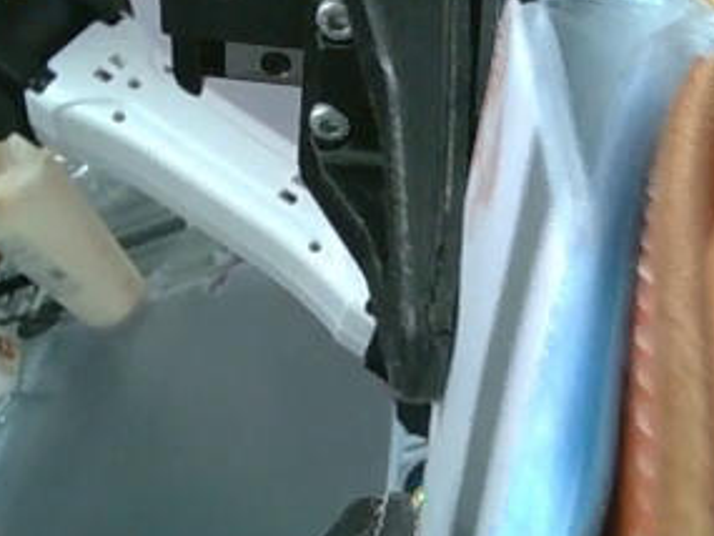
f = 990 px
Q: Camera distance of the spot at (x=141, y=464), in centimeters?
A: Maybe 70.5 cm.
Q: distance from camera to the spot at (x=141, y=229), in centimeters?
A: That's 92.5 cm.
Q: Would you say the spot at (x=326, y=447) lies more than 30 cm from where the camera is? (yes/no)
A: yes
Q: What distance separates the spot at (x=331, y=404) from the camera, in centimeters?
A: 65.3 cm.
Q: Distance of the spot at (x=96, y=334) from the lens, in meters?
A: Somewhere near 0.855 m.
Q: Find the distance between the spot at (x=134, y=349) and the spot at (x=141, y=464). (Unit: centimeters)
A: My estimate is 13.1 cm.
